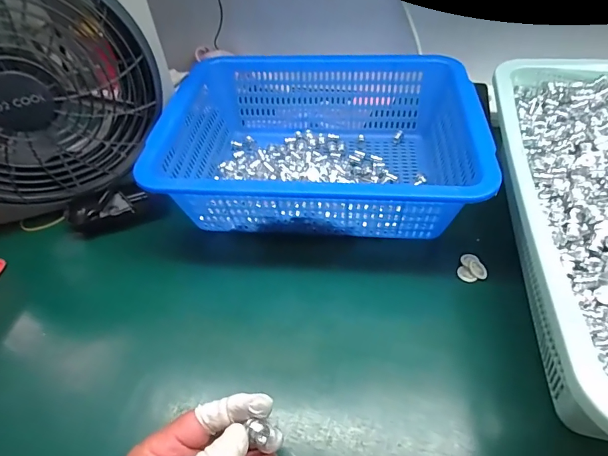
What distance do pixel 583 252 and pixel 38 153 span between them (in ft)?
1.81

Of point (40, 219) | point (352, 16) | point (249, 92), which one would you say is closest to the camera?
point (40, 219)

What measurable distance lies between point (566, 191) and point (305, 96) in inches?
13.94

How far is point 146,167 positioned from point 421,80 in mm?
364

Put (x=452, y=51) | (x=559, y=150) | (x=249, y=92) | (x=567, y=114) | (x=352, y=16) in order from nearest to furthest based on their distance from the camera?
(x=559, y=150)
(x=567, y=114)
(x=249, y=92)
(x=352, y=16)
(x=452, y=51)

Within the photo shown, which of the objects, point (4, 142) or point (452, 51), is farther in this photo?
point (452, 51)

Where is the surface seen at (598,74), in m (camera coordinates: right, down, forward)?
(0.342, -0.179, 0.449)

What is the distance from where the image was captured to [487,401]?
16.80 inches

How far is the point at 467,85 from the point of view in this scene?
1.516 ft

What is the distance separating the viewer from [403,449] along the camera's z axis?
1.009 feet

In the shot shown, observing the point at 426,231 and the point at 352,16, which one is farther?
the point at 352,16

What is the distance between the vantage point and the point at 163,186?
1.223 feet

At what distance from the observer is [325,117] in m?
0.58

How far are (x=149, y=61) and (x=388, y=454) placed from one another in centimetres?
45.0

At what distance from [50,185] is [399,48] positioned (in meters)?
0.55

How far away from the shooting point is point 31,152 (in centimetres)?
44.3

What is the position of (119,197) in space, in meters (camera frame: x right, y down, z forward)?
(-0.231, -0.039, 0.507)

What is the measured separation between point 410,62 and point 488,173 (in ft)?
0.76

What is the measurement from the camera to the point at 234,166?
1.696 feet

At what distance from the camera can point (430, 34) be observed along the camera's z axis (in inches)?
31.91

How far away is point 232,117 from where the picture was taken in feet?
1.90

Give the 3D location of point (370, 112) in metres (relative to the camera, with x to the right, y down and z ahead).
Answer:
(0.095, -0.165, 0.565)
